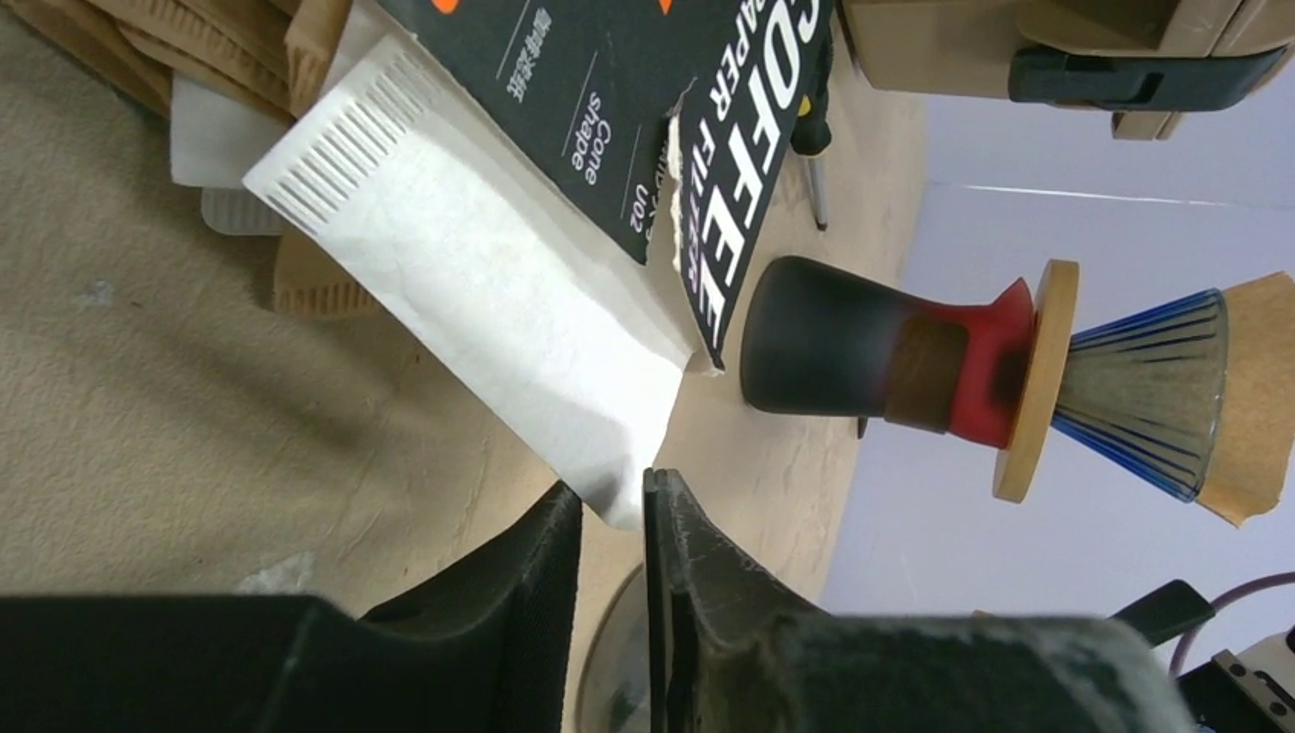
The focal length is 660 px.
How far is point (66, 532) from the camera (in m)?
0.094
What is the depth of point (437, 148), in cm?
7.9
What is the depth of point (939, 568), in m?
0.806
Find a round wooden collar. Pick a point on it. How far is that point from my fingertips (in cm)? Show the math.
Where the fingertips would meet: pixel (622, 480), depth ≈ 14.8 cm
Round wooden collar: pixel (1059, 283), depth ≈ 28.3 cm
Forward = object depth - fingertip depth = 28.3 - 14.8 = 13.5 cm
Right of the fingertips ≈ 18.2 cm
Down from the fingertips ≈ -6.3 cm
Distance = √(forward² + right² + down²) = √(13.5² + 18.2² + (-6.3)²) = 23.5 cm
